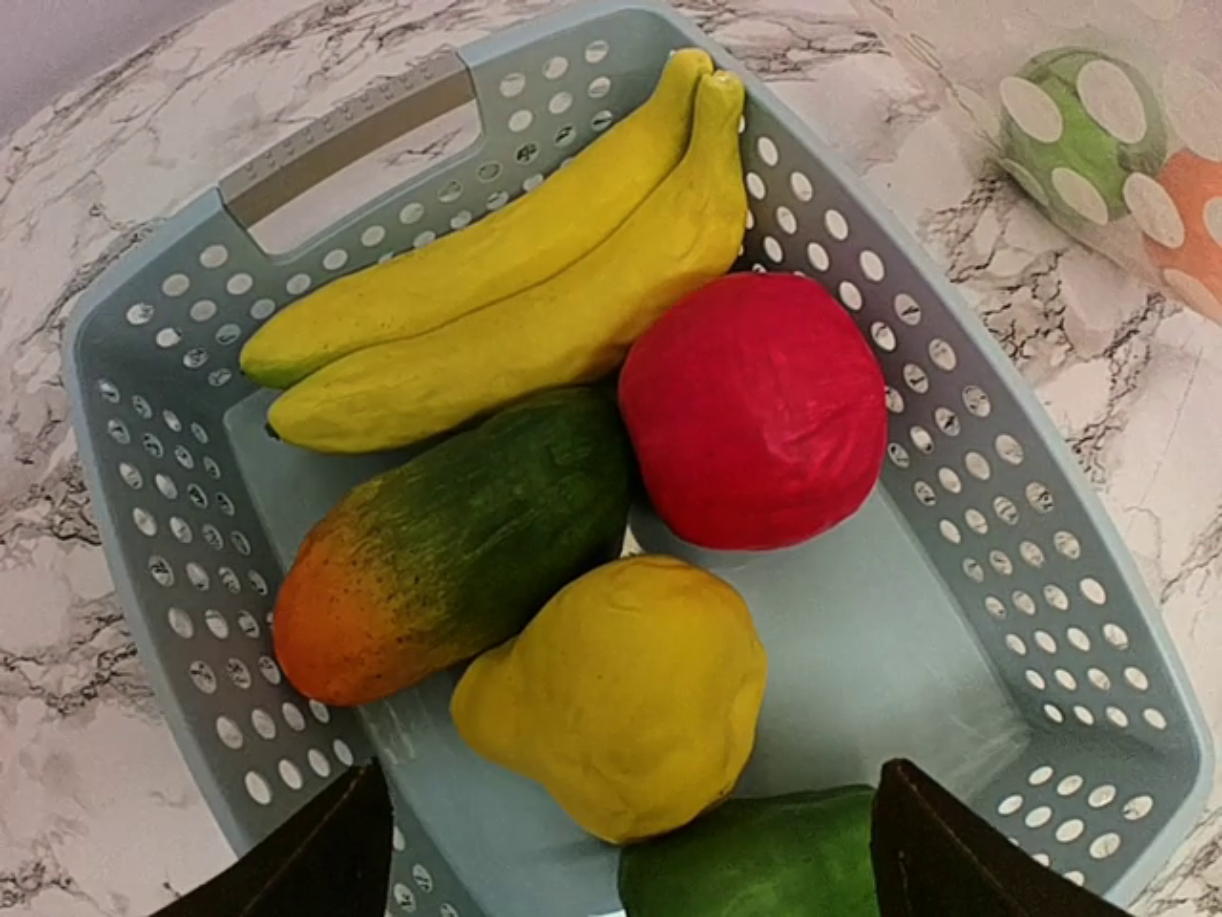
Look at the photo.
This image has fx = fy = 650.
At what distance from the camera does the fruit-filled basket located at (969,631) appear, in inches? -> 7.8 inches
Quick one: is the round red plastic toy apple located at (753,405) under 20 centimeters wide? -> yes
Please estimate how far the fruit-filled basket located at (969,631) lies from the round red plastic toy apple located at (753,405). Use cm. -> 12.6 centimeters
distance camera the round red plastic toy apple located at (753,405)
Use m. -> 0.145 meters
